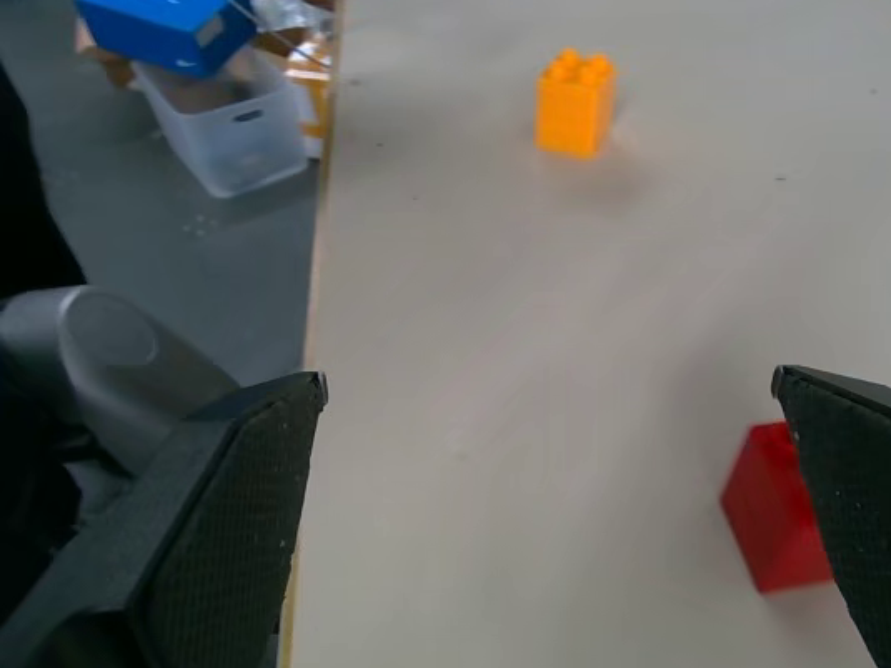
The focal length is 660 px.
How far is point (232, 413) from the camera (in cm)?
7.7
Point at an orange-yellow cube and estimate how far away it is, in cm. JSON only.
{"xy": [575, 92], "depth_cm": 30.6}
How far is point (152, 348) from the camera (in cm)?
41.3
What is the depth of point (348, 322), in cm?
24.9
